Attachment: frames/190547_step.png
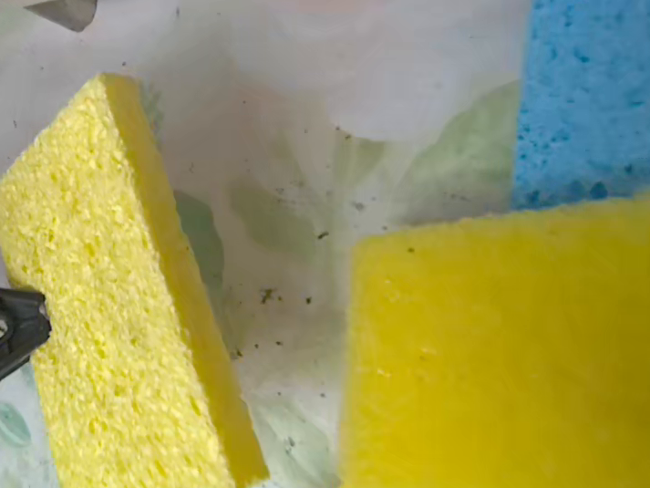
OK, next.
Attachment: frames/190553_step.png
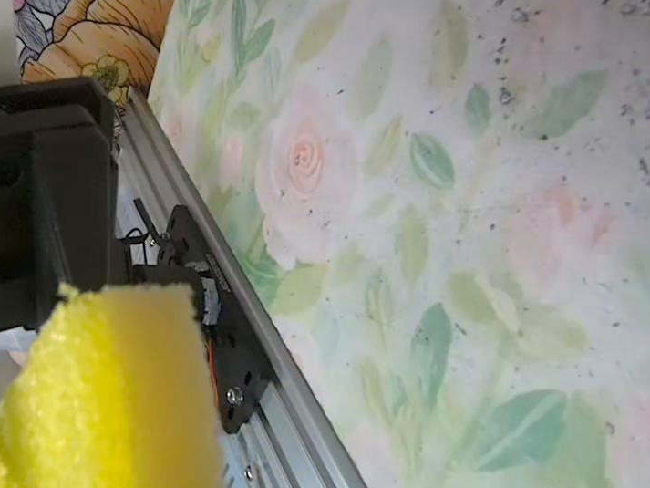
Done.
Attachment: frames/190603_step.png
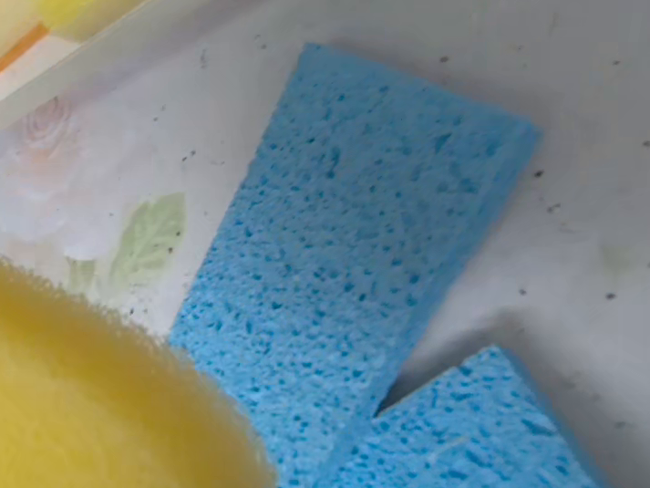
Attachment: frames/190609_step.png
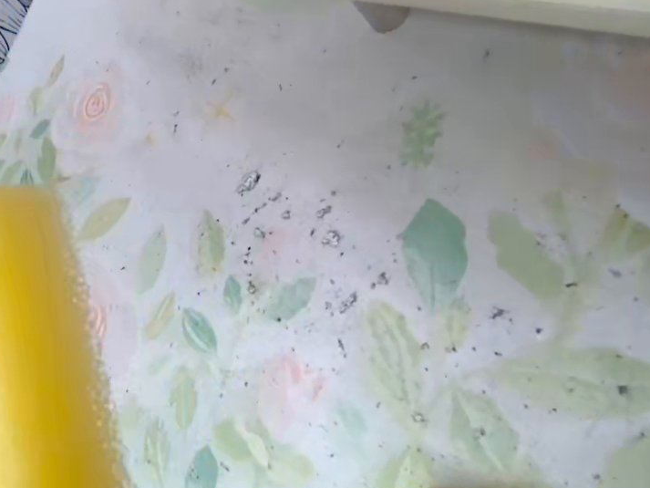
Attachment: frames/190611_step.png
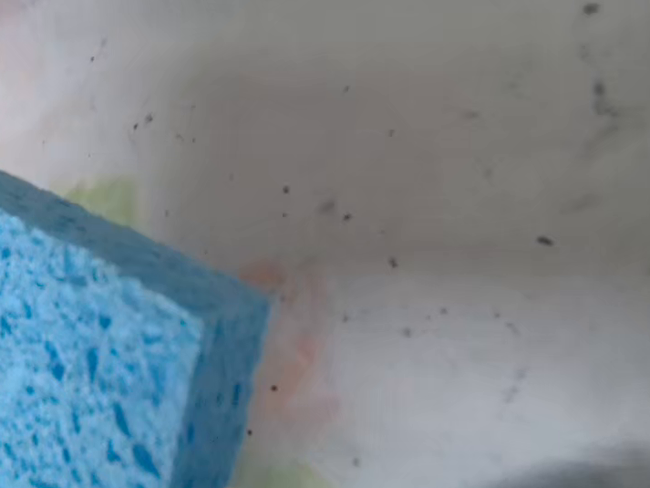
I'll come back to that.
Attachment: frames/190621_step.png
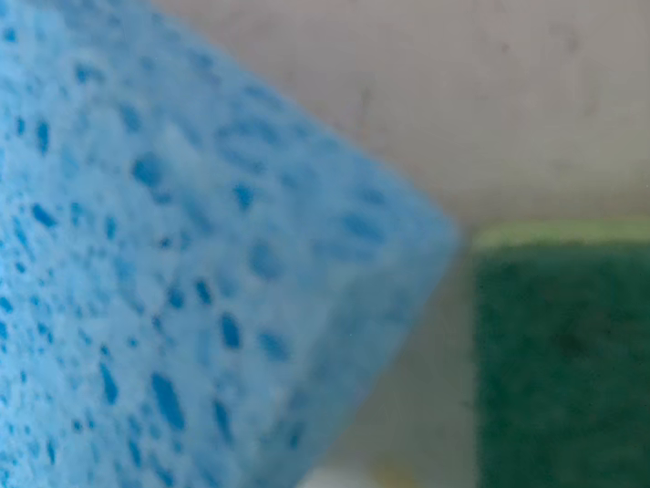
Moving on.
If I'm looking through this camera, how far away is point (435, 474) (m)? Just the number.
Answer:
0.100
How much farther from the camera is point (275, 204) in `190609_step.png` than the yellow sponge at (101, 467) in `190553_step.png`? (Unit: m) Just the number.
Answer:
0.307
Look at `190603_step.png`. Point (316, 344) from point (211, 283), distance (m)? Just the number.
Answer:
0.047
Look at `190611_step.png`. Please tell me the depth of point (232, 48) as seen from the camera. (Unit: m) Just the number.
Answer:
0.151
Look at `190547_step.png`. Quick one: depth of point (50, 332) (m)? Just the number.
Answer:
0.193
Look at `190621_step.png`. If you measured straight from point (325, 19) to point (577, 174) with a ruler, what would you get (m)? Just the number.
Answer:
0.034
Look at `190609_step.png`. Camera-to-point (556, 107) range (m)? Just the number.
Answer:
0.330
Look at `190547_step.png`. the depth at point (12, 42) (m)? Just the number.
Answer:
0.312
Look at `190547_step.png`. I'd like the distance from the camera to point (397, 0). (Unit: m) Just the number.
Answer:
0.223
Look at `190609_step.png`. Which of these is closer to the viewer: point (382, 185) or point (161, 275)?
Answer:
point (382, 185)
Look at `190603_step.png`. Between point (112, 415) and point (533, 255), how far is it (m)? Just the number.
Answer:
0.153
